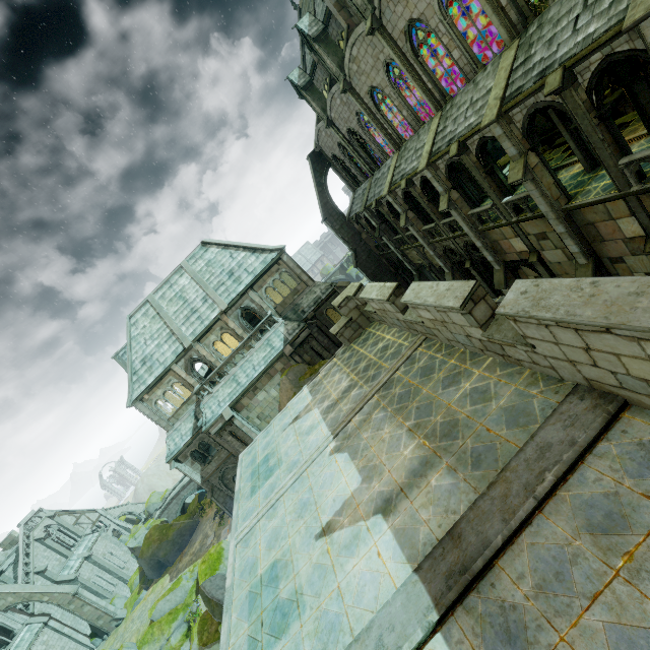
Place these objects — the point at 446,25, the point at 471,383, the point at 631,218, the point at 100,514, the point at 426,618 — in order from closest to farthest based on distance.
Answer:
the point at 426,618, the point at 471,383, the point at 631,218, the point at 446,25, the point at 100,514

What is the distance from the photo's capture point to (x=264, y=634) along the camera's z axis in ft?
20.9

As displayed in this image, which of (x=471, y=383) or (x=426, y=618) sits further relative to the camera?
(x=471, y=383)

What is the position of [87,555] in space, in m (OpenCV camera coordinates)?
(-29.16, 28.29, 39.97)

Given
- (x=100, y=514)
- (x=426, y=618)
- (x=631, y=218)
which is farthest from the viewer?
(x=100, y=514)

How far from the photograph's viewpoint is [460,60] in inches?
674

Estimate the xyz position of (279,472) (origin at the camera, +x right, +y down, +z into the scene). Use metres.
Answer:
(-1.49, 4.88, 10.73)

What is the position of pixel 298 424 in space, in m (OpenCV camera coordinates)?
(-1.03, 3.81, 12.49)

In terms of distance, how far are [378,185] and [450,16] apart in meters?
13.6

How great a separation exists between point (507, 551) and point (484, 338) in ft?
12.2

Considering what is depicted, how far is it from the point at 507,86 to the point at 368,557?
1810 centimetres

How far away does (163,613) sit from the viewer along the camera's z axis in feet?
88.6

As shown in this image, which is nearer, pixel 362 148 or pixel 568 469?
pixel 568 469

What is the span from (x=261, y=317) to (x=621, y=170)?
24531mm

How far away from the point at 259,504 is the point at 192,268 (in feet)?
82.6

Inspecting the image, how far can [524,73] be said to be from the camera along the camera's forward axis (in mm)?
13219

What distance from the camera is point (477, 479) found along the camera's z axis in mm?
5410

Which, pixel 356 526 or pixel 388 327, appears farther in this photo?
pixel 388 327

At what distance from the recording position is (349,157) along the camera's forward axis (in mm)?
33531

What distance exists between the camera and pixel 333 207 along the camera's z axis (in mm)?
36844

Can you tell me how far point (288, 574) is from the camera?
7059 mm

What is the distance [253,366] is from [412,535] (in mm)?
22250

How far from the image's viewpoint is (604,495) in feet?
13.6
